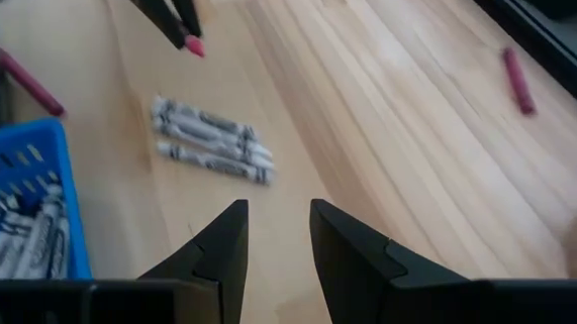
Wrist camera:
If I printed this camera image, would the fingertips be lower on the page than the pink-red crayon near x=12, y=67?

yes

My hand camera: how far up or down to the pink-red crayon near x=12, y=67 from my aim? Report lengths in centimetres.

up by 3.1

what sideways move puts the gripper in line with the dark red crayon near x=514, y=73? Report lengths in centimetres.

right by 23.9

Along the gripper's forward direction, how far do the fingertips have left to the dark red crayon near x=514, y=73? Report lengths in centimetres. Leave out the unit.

22.1

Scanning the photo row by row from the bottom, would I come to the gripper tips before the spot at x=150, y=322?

no

